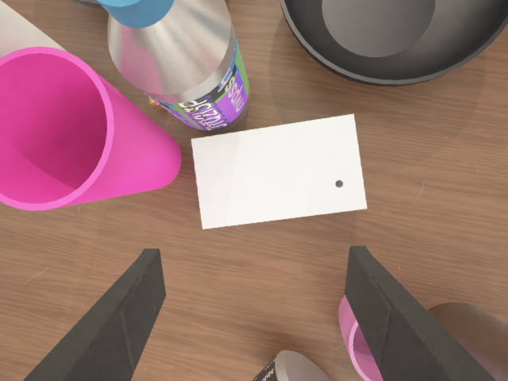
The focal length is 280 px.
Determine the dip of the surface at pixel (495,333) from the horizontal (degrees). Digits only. 90
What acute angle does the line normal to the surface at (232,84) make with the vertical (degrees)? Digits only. 90
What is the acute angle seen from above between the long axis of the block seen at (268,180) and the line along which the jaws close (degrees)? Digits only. 7
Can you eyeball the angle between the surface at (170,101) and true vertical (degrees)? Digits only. 0
